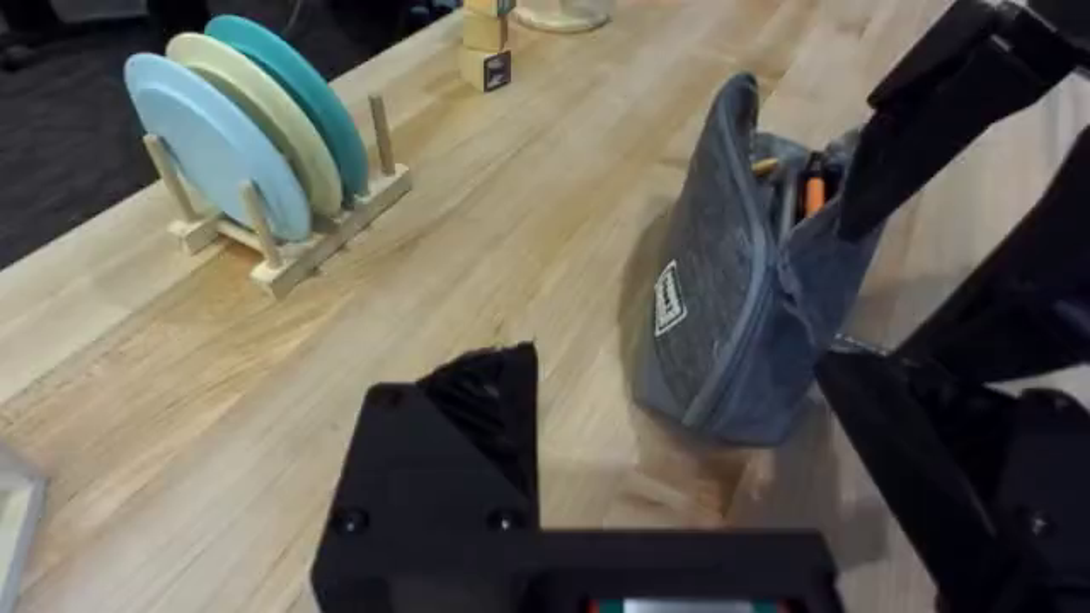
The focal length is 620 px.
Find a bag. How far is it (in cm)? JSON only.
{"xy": [755, 292], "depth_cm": 25.8}
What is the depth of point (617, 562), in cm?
9.1
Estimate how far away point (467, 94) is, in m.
0.51
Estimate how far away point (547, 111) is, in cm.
50.0
